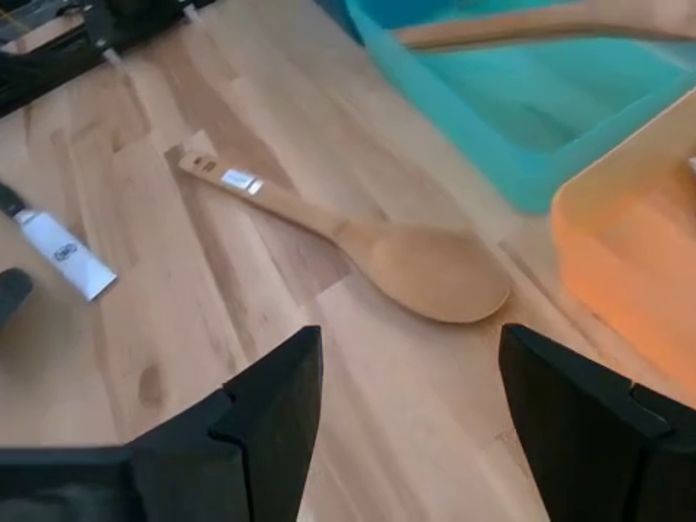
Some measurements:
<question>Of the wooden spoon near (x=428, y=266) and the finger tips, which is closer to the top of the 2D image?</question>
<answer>the wooden spoon near (x=428, y=266)</answer>
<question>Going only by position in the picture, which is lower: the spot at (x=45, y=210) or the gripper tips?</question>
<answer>the gripper tips</answer>
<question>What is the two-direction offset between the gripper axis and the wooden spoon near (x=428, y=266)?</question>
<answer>right by 2.3 centimeters, down by 5.2 centimeters</answer>
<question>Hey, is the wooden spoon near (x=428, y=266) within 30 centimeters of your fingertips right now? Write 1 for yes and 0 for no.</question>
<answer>1</answer>
